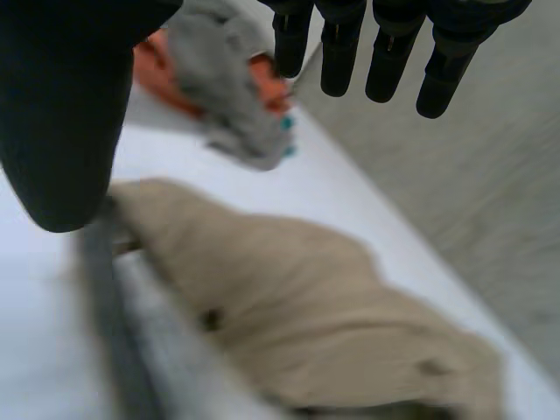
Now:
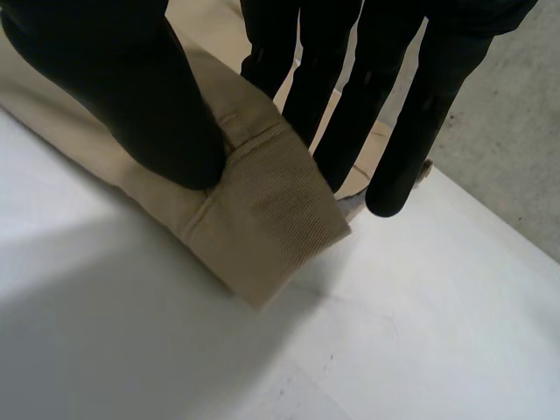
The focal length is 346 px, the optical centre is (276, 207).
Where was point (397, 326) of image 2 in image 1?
out of view
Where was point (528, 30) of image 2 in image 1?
out of view
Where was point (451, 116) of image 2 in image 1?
[542, 316]
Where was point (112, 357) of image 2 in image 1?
out of view
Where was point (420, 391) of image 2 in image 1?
out of view
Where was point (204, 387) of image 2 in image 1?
out of view
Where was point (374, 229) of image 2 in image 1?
out of view
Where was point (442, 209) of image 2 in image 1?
out of view
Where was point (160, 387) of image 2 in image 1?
out of view
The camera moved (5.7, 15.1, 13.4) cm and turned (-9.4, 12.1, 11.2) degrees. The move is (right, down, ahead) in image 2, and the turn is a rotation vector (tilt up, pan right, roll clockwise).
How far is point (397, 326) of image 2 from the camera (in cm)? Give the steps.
Match in image 1: out of view, so can't triangulate
Estimated depth ≈ 18.1 cm
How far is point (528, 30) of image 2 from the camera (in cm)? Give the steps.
Match in image 1: out of view, so can't triangulate
Estimated depth ≈ 48.4 cm
